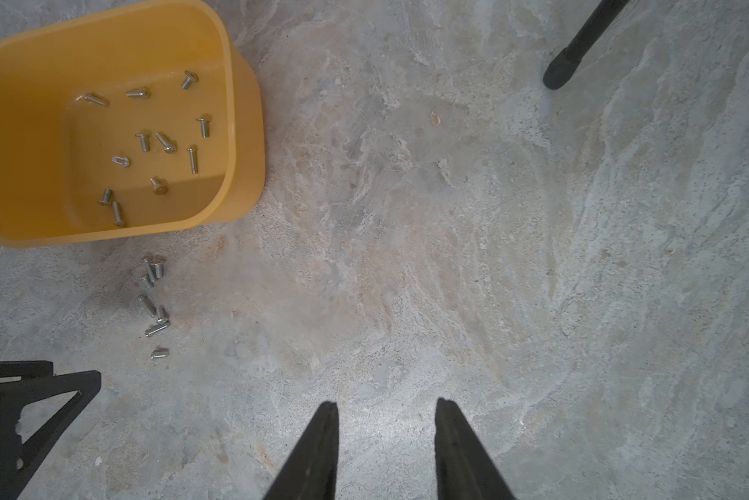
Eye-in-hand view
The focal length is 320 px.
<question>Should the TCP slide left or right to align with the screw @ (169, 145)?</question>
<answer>left</answer>
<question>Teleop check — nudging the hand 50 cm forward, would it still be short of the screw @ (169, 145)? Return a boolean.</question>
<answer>false</answer>
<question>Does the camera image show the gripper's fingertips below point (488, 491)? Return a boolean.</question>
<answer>false</answer>
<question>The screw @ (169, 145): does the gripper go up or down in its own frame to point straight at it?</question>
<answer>up</answer>
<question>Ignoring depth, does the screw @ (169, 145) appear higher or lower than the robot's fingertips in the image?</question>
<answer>higher</answer>
